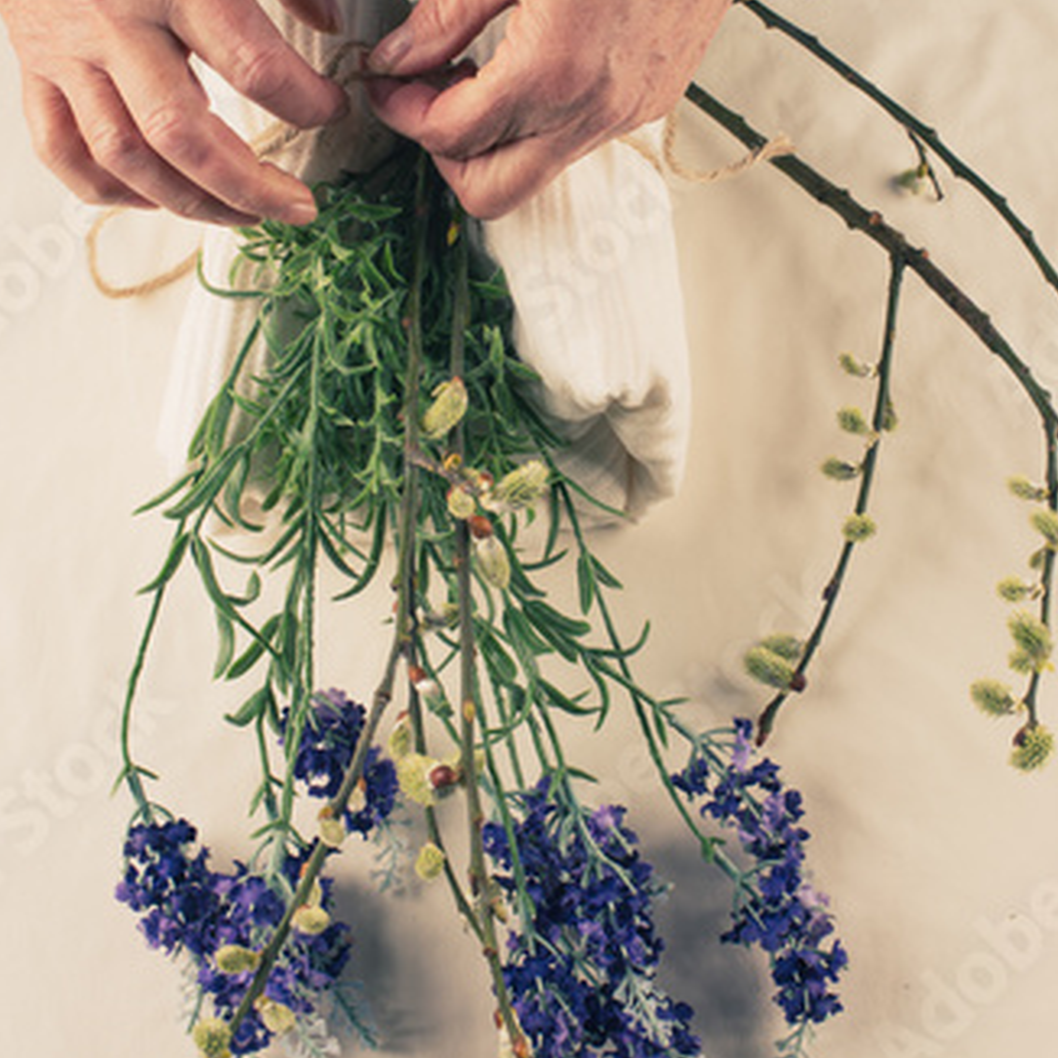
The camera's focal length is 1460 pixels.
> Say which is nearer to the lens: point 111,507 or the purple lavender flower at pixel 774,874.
The purple lavender flower at pixel 774,874
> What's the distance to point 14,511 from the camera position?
24.7 inches
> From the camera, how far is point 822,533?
23.9 inches
